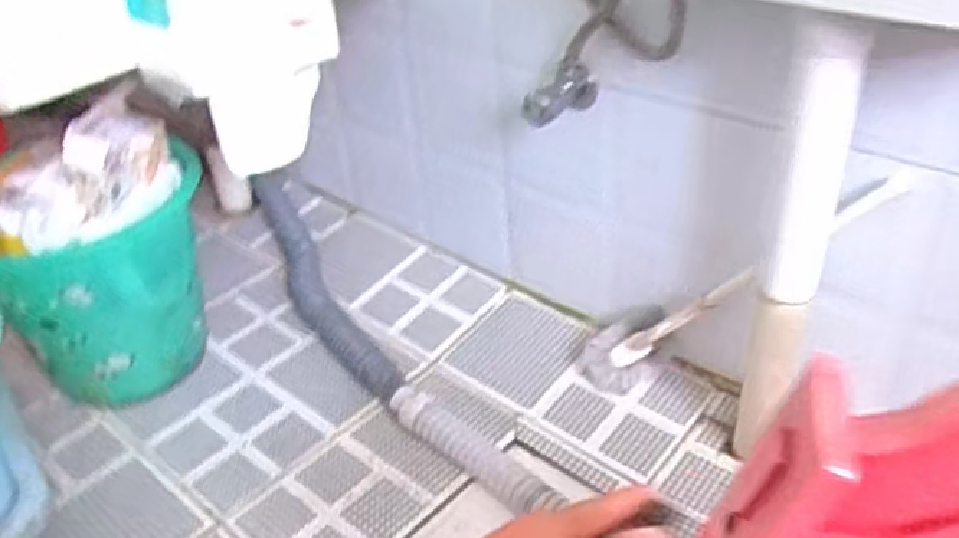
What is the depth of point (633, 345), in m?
0.84
